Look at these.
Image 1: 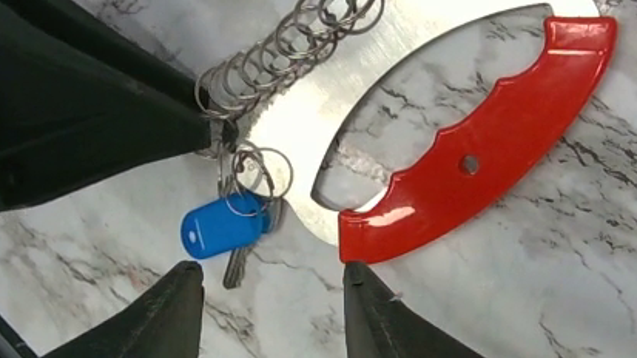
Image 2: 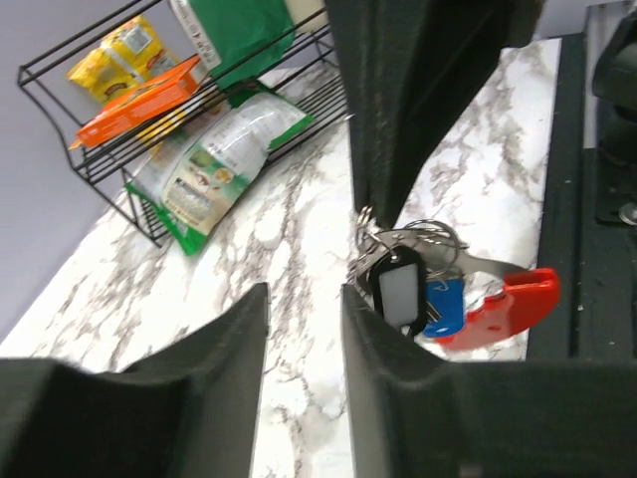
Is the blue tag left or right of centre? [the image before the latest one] Left
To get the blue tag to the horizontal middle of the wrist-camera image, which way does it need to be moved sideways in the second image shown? Left
